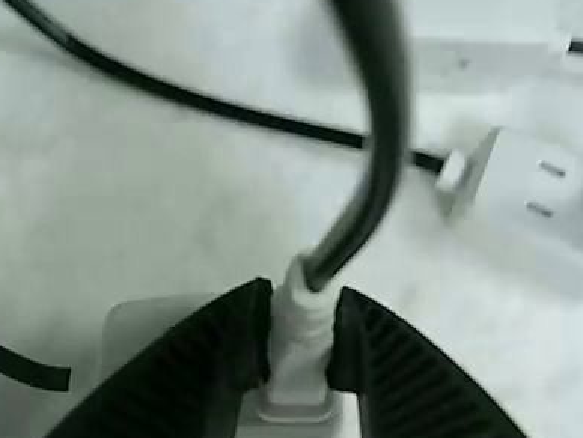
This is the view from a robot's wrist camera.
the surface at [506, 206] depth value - 17 cm.
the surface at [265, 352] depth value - 13 cm.
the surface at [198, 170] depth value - 19 cm.
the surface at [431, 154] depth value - 19 cm.
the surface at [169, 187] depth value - 19 cm.
